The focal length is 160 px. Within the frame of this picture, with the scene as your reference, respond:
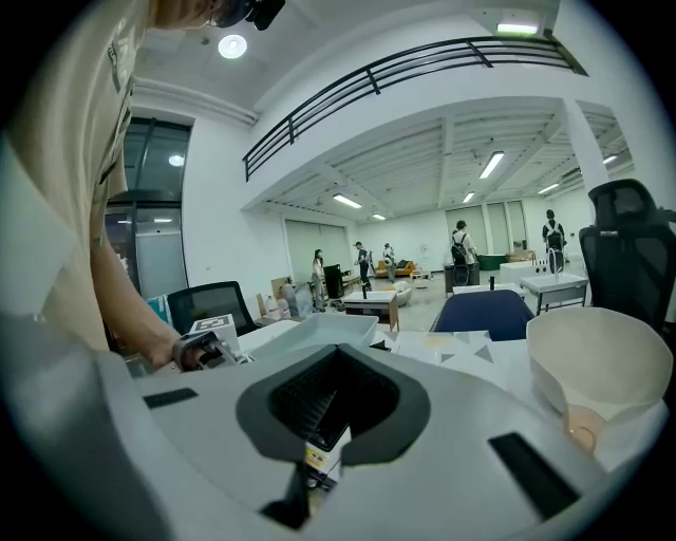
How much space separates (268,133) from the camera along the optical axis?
2380mm

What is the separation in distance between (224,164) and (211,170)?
0.347 metres

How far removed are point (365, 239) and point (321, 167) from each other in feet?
14.253

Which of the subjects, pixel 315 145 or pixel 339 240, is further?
pixel 339 240

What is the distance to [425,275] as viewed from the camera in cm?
497.4

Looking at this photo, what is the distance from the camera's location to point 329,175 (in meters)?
2.480

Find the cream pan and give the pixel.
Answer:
(598, 370)

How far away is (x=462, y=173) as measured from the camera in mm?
2783

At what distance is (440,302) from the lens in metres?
2.974

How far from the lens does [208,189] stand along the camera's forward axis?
2.408 meters

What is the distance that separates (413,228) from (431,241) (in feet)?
2.650

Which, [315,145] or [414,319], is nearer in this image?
[315,145]

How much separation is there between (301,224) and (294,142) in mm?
2722

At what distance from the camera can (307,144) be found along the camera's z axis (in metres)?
1.830

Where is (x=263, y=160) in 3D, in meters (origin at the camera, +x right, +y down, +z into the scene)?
(-1.464, -2.116, 2.606)

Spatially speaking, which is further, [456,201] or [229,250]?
[456,201]

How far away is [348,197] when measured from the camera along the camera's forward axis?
331.0 centimetres

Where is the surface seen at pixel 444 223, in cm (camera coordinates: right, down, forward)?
(386.0, -163.8, 511.0)
